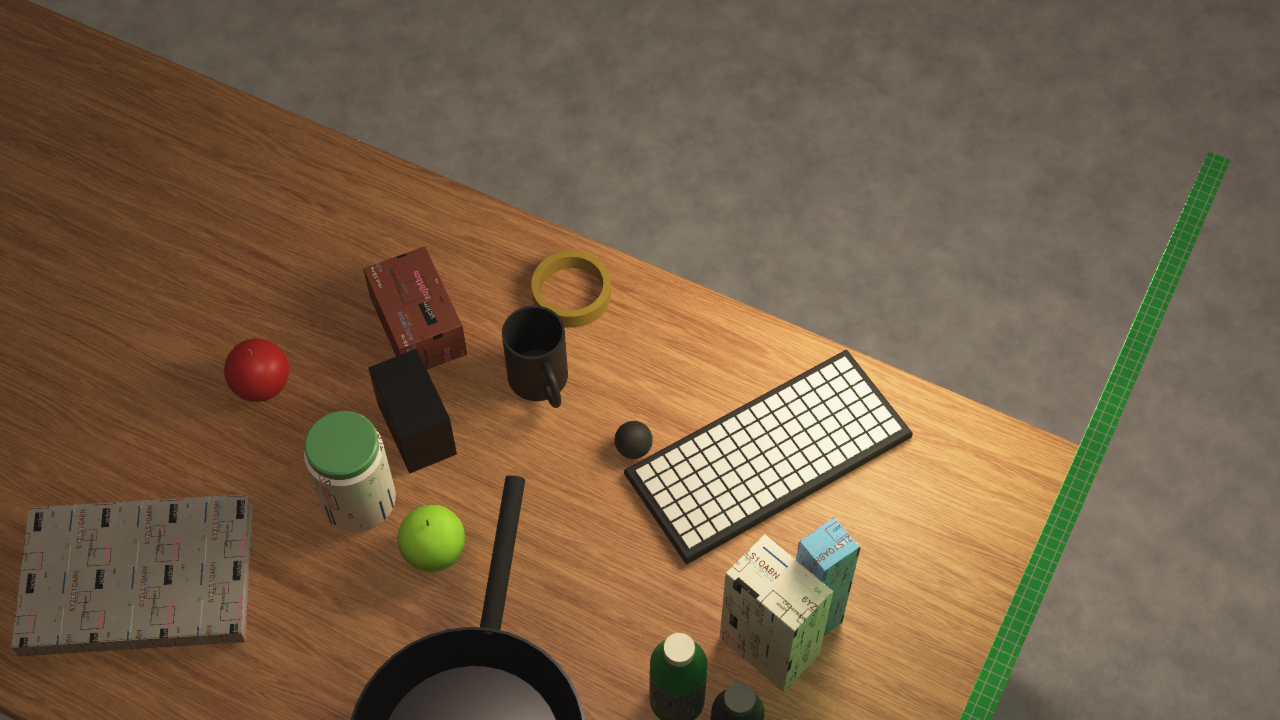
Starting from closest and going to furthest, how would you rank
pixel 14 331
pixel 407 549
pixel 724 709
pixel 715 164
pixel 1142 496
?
pixel 724 709
pixel 407 549
pixel 14 331
pixel 1142 496
pixel 715 164

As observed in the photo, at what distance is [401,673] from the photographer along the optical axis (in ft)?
5.96

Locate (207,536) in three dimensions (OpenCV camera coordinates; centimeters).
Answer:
(-46.7, 19.0, 189.9)

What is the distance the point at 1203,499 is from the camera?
2.70 metres

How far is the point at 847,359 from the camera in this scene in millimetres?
2026

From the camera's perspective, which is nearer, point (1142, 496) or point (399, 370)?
point (399, 370)

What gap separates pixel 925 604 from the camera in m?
1.88

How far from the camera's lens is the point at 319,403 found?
2014 millimetres

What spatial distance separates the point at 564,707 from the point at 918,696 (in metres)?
0.37

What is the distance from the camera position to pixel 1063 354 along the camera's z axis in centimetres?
283.2

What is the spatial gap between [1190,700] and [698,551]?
1.00m

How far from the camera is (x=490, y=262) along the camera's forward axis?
6.938 ft

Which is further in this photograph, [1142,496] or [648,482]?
[1142,496]

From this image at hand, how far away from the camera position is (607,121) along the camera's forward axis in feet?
10.12

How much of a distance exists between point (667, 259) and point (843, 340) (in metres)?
0.33

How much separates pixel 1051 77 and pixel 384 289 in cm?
157.2

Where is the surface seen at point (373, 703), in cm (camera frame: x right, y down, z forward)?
(-27.2, 35.1, 179.6)
